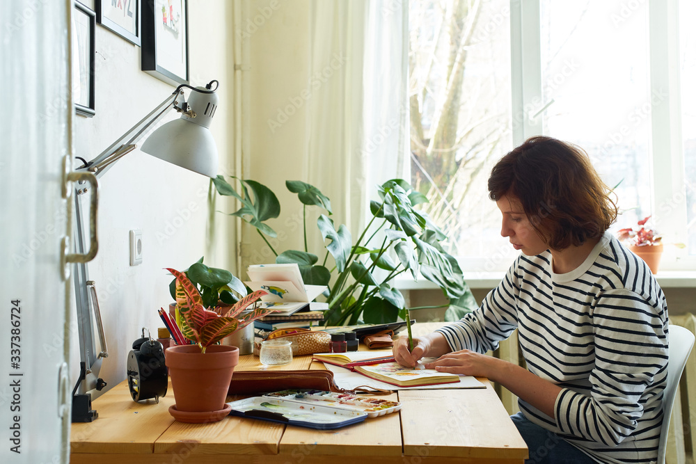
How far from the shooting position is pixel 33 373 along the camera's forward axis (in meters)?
0.62

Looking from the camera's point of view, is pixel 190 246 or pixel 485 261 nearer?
pixel 190 246

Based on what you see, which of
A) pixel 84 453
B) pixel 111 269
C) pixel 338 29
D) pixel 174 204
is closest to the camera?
pixel 84 453

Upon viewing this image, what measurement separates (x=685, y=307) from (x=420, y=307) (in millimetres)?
1147

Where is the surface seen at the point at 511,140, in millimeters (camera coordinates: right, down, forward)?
(755, -425, 2662)

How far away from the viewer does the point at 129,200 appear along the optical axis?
4.67 ft

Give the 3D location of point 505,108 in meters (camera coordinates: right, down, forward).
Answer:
(0.73, -0.57, 2.68)

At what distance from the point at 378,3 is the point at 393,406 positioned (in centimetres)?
192

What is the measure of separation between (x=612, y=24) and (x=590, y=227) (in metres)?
1.81

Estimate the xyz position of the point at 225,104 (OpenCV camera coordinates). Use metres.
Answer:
(-0.51, -0.53, 2.39)

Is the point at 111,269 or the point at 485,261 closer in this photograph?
the point at 111,269

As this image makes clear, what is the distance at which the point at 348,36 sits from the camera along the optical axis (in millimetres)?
2436

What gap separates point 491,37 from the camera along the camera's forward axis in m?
2.67

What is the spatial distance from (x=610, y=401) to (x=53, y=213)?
41.8 inches

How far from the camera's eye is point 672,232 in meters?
2.63

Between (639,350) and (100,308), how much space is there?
44.9 inches

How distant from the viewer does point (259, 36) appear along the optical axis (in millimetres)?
2600

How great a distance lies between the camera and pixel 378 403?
1059 mm

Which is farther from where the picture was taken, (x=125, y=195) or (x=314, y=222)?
(x=314, y=222)

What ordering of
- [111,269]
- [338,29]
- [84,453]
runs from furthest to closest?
1. [338,29]
2. [111,269]
3. [84,453]

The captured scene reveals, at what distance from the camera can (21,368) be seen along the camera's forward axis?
605 millimetres

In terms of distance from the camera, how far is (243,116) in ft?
8.39

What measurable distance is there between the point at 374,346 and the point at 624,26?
2062mm
